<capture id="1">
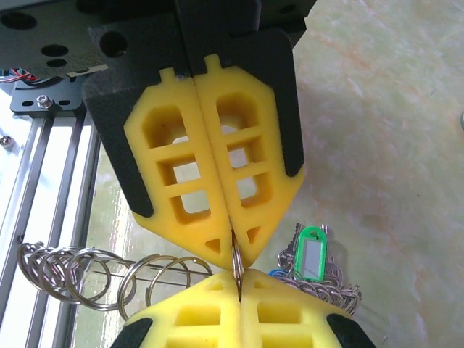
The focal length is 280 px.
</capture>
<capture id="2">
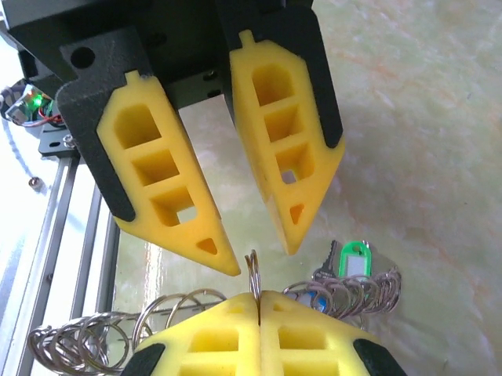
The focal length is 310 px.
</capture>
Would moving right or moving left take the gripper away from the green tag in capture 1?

left

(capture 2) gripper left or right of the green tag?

left

